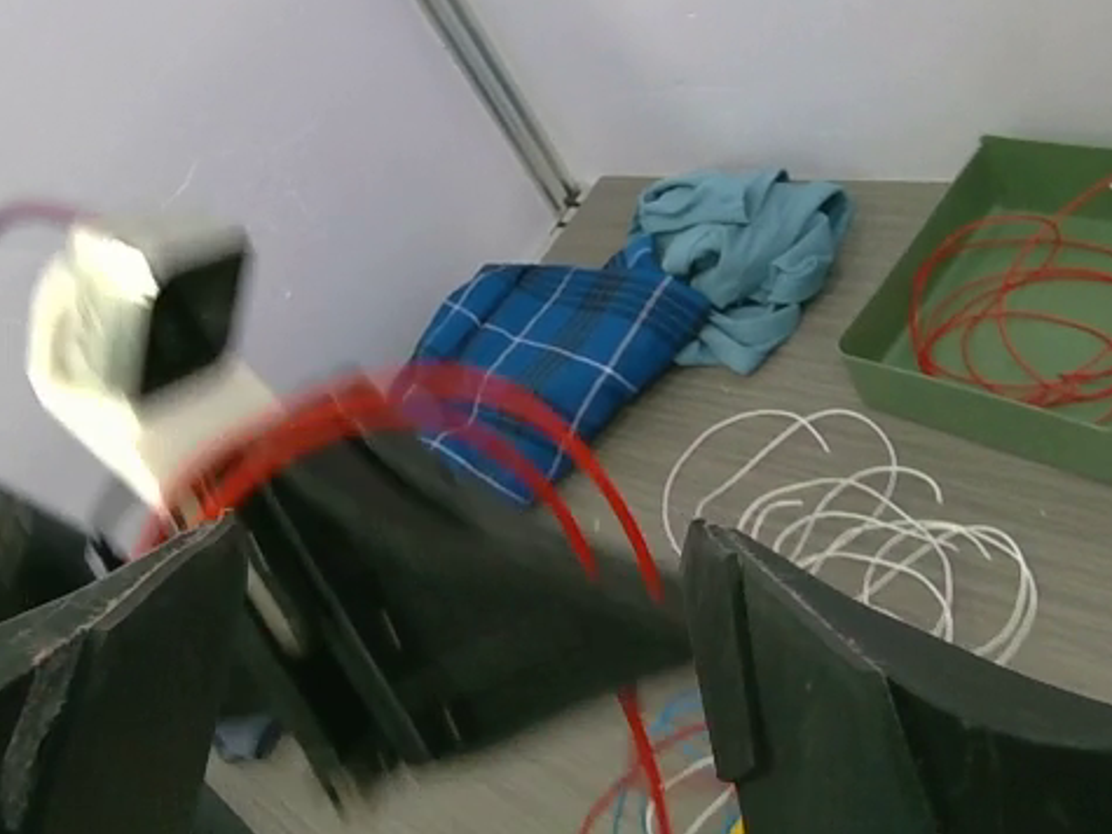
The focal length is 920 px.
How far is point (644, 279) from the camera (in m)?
0.729
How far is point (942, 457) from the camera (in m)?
0.583
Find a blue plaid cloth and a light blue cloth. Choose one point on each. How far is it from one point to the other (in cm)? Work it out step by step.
Blue plaid cloth: pixel (584, 336), depth ≈ 73.4 cm
Light blue cloth: pixel (750, 240), depth ≈ 70.0 cm
Offset in the image plane ≈ 14.2 cm
Depth offset = 73.4 - 70.0 = 3.4 cm
Straight-line distance = √(offset in the image plane² + depth offset²) = √(14.2² + 3.4²) = 14.6 cm
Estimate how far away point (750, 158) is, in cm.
82.3
